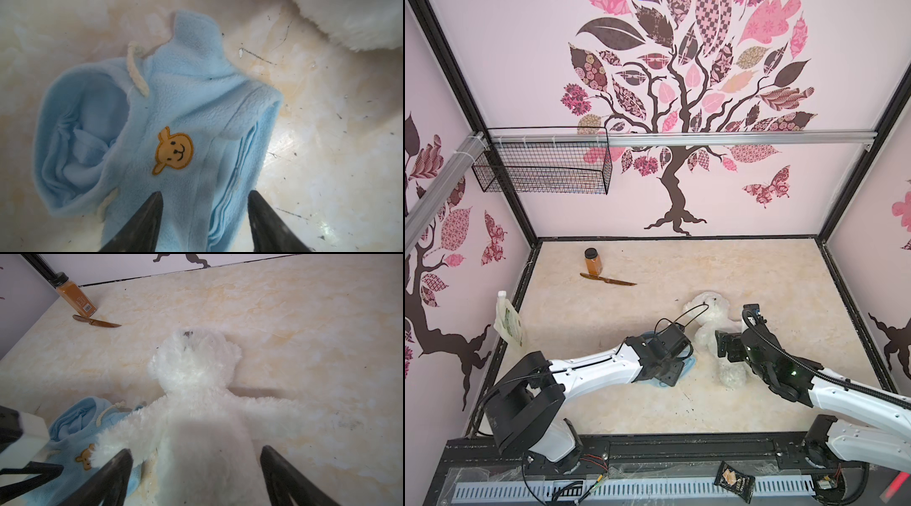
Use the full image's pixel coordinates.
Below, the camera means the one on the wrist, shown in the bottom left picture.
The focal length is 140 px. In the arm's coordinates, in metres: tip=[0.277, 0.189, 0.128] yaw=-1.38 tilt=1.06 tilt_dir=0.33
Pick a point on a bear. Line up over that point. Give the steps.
Bear: pixel (197, 422)
Going straight down, the gripper lands at: (214, 462)
Offset right in the image ≈ -0.008 m
Offset up in the image ≈ 0.035 m
Image right, in the arm's axes = (cos(yaw), sin(yaw)) = (cos(-1.38), sin(-1.38)) = (0.190, -0.982)
Image up, in the arm's axes = (-sin(yaw), cos(yaw)) = (0.982, 0.190)
Move = offset right × image right + offset up × image up = -0.008 × (0.190, -0.982) + 0.035 × (0.982, 0.190) = (0.033, 0.015) m
New position = tip + move = (0.277, 0.189) + (0.033, 0.015) = (0.310, 0.204) m
Distance to move = √(0.033² + 0.015²) = 0.036 m
Lined up before the move (within 0.02 m)? 0.036 ≥ 0.02, so no
